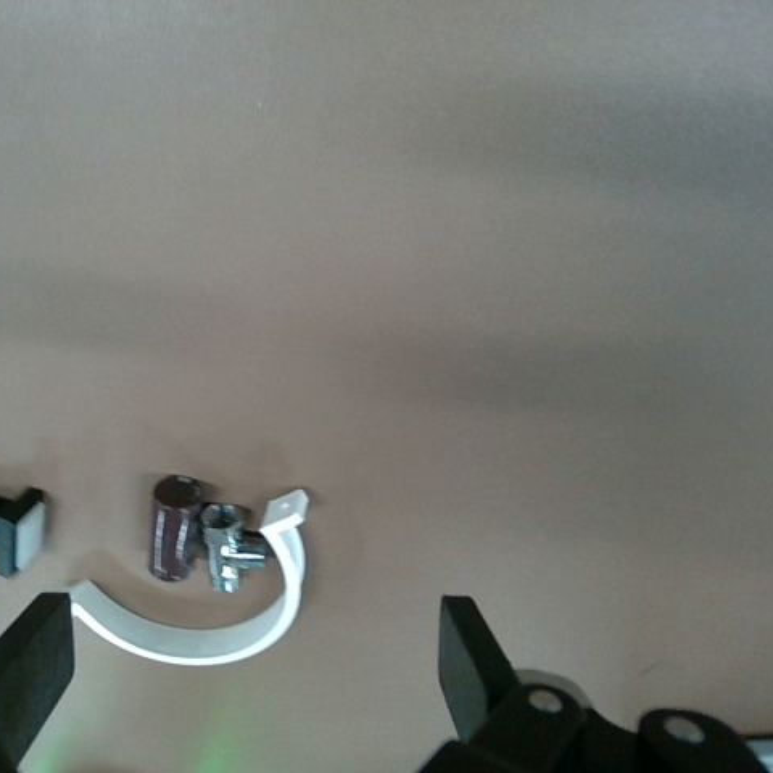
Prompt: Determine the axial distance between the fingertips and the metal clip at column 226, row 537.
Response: 8.0 inches

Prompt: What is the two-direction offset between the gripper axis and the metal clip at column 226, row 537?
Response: 1.2 inches left; 1.6 inches down

